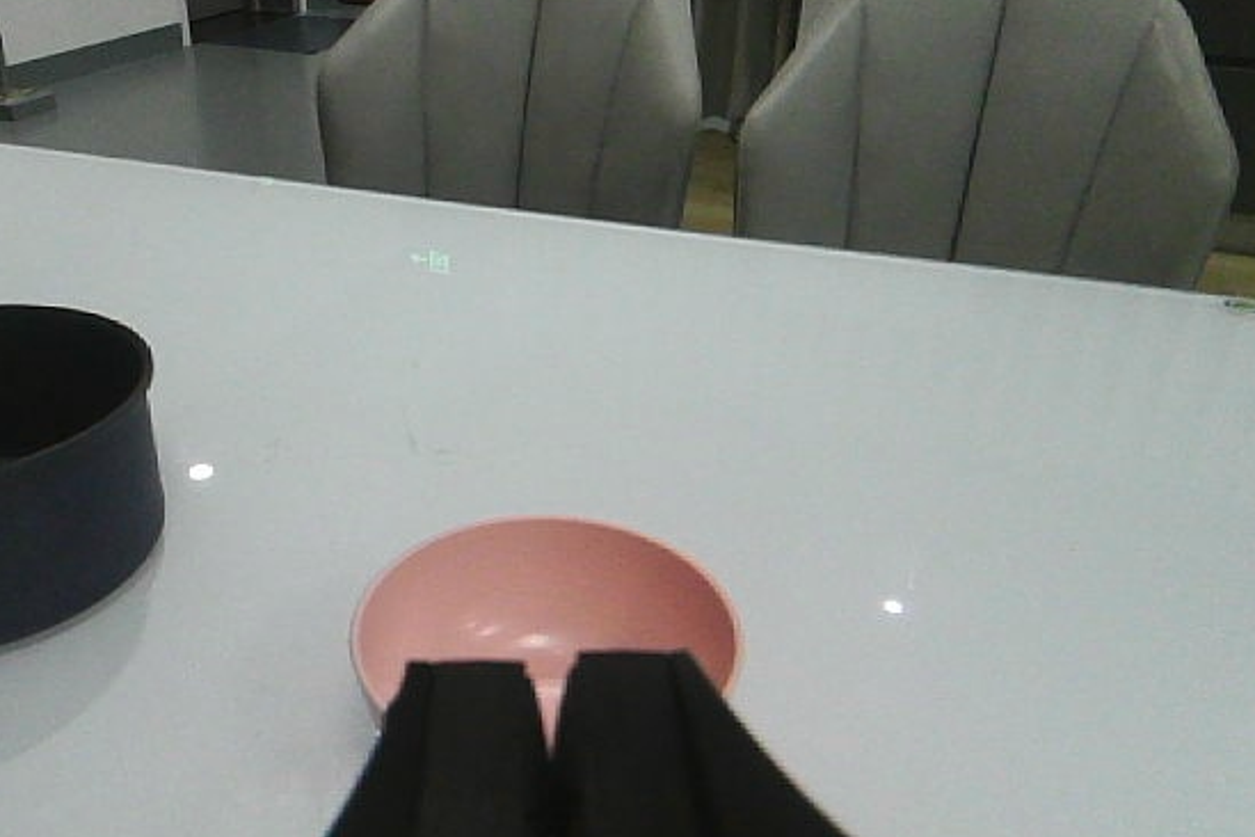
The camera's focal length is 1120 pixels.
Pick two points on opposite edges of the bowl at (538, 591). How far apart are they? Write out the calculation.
True size ≈ 13.3 cm
Edge pixels: (353, 625), (737, 625)
Size in pixels = 737 - 353 = 384 px
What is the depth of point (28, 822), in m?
0.382
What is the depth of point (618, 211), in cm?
132.8
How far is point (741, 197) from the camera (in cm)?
121.3
